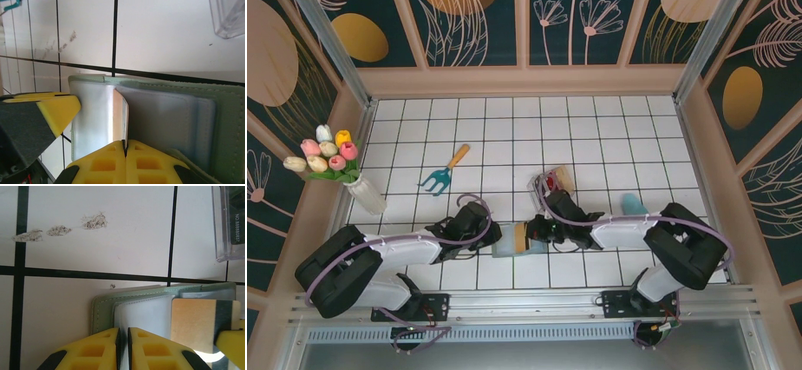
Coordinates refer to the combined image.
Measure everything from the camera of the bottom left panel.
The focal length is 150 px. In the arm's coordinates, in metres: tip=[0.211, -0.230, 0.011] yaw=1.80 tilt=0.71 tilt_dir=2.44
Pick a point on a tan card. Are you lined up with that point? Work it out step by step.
Tan card: at (192, 320)
Going straight down, the gripper lands at: (122, 333)
Offset right in the picture ~ 0.058 m
Offset up in the picture ~ 0.001 m
Picture right, in the arm's axes = (cos(yaw), sin(yaw)) = (cos(1.80), sin(1.80)) = (-0.227, 0.974)
Picture up, in the arm's axes = (-sin(yaw), cos(yaw)) = (-0.974, -0.227)
Move = offset right * picture right + offset up * picture up = 0.058 * (-0.227, 0.974) + 0.001 * (-0.974, -0.227) = (-0.014, 0.056) m
Goal = tip + move = (0.211, -0.230) + (-0.014, 0.056) = (0.197, -0.174) m
Length of the move = sqrt((-0.014)**2 + 0.056**2) = 0.058 m
Lined up (within 0.02 m)? 0.058 >= 0.02, so no
